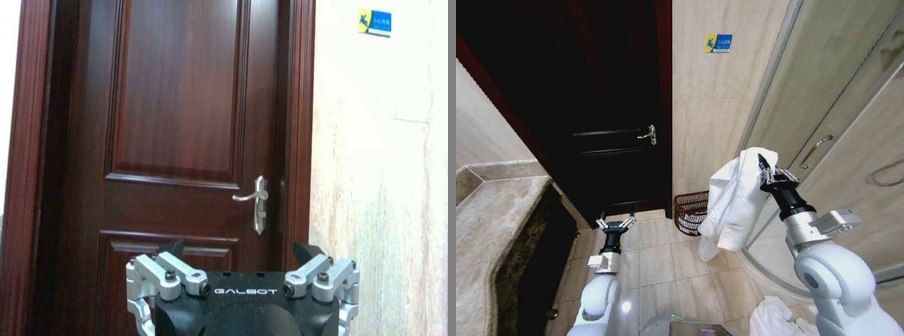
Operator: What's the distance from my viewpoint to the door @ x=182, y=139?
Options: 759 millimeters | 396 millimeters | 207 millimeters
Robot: 759 millimeters
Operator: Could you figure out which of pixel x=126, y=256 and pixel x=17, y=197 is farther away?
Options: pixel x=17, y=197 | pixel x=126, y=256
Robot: pixel x=126, y=256
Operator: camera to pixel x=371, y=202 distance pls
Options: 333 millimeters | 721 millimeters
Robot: 721 millimeters
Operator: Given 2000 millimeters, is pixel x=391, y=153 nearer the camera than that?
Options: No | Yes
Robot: Yes
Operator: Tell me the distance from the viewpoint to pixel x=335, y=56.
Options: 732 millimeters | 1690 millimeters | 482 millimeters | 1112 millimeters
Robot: 732 millimeters
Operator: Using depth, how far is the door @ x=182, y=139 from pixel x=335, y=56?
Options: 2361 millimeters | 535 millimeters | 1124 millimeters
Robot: 535 millimeters
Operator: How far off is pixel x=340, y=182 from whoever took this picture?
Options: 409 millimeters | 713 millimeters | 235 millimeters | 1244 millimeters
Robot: 713 millimeters
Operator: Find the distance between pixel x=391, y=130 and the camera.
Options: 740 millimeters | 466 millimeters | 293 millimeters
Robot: 740 millimeters
